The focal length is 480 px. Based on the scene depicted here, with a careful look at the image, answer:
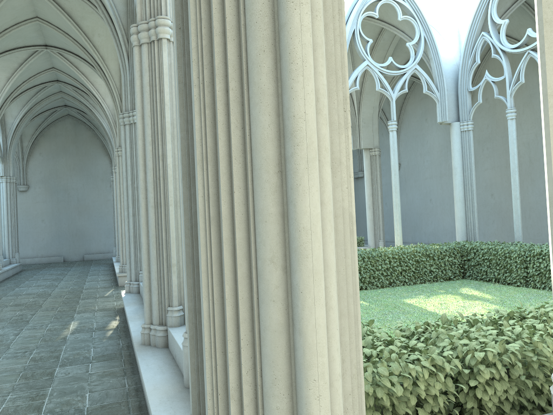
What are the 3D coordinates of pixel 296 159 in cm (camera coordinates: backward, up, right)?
(-176, 18, 7)

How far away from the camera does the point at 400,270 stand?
35.3 ft

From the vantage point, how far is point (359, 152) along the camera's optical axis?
26.0 m

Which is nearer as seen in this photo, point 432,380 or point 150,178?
point 432,380

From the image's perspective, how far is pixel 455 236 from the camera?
63.5ft

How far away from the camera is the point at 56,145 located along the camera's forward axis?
25.3 meters

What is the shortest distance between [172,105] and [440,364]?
4.05 metres

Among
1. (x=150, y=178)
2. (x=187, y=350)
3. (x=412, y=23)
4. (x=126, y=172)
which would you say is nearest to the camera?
(x=187, y=350)

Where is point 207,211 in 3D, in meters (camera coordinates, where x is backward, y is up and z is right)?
(-1.91, -0.01, -0.28)

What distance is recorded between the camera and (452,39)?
540 inches

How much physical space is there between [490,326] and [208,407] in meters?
2.23

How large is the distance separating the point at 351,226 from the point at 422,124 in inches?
799

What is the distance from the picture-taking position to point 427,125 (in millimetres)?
20768

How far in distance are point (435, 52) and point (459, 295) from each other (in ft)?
21.7

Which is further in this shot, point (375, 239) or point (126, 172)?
point (375, 239)

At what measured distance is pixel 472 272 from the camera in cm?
1127

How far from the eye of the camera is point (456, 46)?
13564 mm

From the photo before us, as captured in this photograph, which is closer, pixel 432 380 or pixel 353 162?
pixel 432 380

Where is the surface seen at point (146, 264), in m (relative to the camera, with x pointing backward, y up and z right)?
(-5.52, -0.66, -1.50)

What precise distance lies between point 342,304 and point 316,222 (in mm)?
438

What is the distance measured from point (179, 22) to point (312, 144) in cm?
106

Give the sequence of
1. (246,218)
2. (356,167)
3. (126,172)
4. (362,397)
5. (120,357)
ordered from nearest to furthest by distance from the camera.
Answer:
(246,218) → (362,397) → (120,357) → (126,172) → (356,167)

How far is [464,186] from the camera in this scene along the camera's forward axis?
41.7 ft
